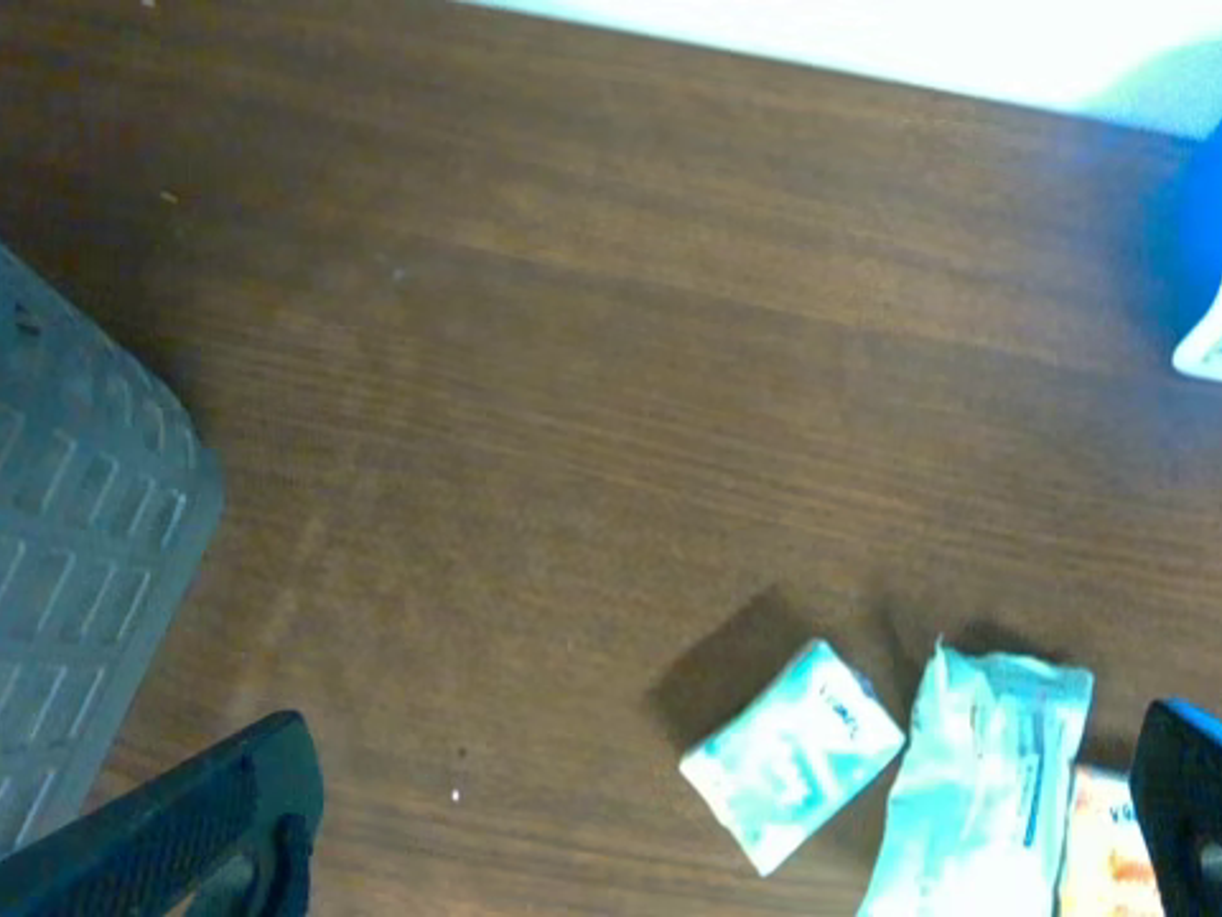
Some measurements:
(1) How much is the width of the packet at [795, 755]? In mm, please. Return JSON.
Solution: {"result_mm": 52}
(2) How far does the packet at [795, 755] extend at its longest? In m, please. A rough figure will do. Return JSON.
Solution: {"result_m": 0.08}
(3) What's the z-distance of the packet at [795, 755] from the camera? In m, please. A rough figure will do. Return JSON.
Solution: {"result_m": 0.32}
